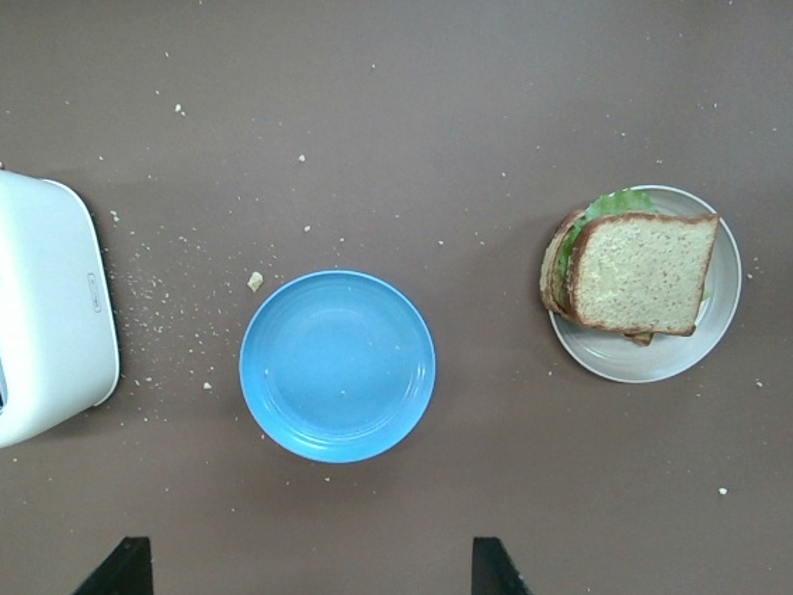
If the arm was aimed at the white toaster but stopped at the sandwich, on which side of its target did it miss, right or left? Answer: right
To grab the white toaster from the side while staying clear of the sandwich, approach from its left or right side, camera's view? Answer: left
